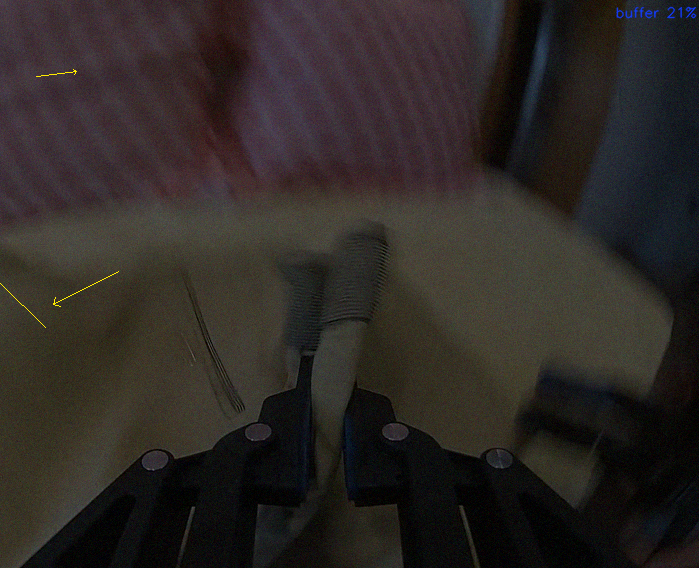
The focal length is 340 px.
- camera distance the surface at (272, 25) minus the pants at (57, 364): 0.213 metres
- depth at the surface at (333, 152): 0.421 metres
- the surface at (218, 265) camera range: 0.246 metres
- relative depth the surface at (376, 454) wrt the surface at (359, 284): -0.042 metres
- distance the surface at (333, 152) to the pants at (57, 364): 0.390 metres
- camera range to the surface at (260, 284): 0.236 metres
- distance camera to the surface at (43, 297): 0.173 metres
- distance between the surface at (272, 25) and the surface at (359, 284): 0.444 metres
